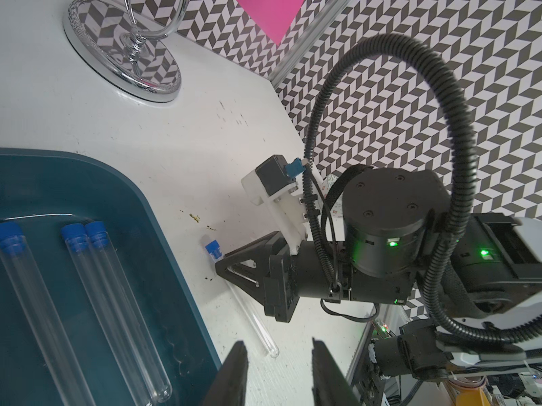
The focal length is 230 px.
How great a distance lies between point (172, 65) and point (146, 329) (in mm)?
381

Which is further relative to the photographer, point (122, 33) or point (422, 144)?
point (422, 144)

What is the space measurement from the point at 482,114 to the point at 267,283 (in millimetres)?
647

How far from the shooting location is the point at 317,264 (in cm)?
21.6

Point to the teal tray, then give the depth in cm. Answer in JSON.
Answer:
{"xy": [29, 182], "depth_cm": 16.7}

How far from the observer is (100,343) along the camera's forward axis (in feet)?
0.58

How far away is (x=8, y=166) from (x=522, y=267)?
0.33 metres

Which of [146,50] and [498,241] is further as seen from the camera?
[146,50]

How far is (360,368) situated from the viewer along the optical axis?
0.39 m

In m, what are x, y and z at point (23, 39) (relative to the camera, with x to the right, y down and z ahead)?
(-0.273, -0.168, 0.257)

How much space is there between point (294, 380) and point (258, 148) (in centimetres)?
40.8

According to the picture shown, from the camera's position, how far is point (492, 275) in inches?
5.53

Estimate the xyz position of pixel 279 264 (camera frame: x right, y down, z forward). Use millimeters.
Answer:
(8, 53, 203)

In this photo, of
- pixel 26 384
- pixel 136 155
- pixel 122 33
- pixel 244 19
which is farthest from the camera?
pixel 244 19

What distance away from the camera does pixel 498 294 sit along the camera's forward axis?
14.1cm

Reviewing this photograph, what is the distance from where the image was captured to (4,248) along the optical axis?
165mm

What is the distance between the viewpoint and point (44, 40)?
27.4 cm

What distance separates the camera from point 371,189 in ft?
0.55
